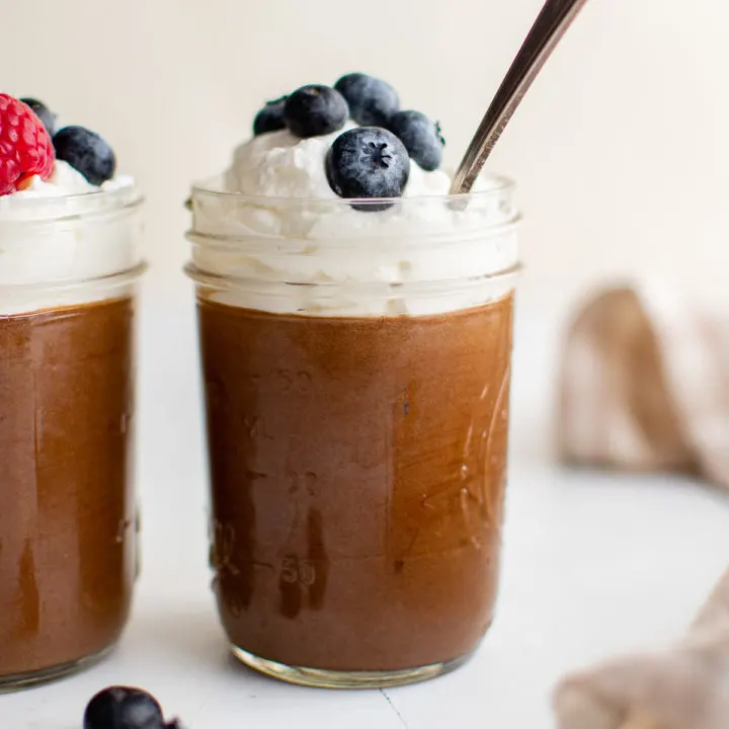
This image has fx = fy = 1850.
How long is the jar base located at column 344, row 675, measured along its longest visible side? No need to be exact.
Somewhere around 2 inches.
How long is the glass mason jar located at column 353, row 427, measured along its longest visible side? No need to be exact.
Somewhere around 4 inches.
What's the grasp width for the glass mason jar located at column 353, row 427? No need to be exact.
Maybe 2 inches.
